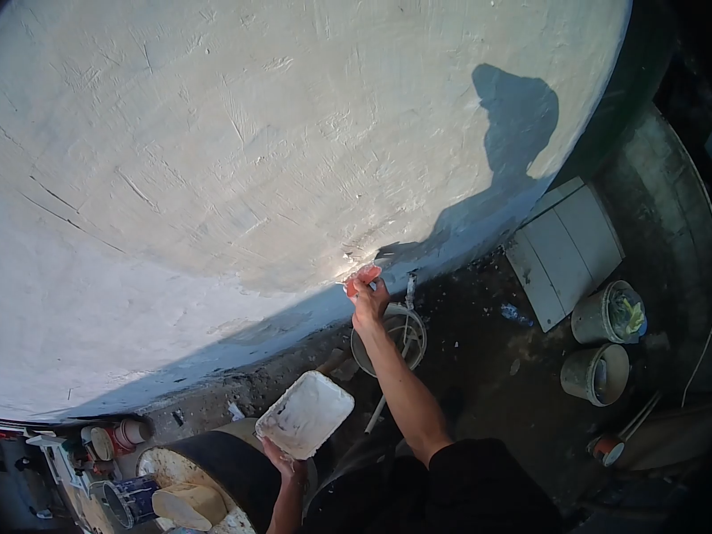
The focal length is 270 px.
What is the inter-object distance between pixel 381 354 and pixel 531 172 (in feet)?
2.168

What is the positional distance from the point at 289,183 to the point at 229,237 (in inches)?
4.71

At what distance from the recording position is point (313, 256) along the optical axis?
520mm

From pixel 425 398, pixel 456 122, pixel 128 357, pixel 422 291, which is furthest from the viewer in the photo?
pixel 422 291

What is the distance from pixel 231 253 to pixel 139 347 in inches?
17.50

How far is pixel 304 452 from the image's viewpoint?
0.438 m

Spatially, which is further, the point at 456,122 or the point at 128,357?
the point at 128,357

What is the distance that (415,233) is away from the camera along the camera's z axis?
0.642 meters

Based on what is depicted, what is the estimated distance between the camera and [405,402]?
42.0 centimetres

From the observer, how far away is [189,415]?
4.980ft

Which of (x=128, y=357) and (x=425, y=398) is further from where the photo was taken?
(x=128, y=357)

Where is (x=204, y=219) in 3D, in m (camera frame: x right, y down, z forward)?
(-0.180, -0.058, 0.286)

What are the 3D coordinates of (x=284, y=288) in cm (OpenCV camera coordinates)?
(-16.1, 4.8, 59.9)

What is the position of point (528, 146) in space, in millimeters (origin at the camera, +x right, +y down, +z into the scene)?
(408, -277, 496)

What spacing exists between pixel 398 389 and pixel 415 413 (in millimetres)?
55

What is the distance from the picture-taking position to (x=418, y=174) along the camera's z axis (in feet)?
1.381

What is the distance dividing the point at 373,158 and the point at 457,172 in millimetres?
219

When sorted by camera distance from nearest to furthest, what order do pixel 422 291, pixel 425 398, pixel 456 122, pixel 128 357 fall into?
1. pixel 456 122
2. pixel 425 398
3. pixel 128 357
4. pixel 422 291

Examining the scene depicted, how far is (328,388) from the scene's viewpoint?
0.500 metres

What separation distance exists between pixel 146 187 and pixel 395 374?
0.459 m

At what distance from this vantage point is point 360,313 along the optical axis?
1.711 feet

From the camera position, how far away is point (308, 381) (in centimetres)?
50.1
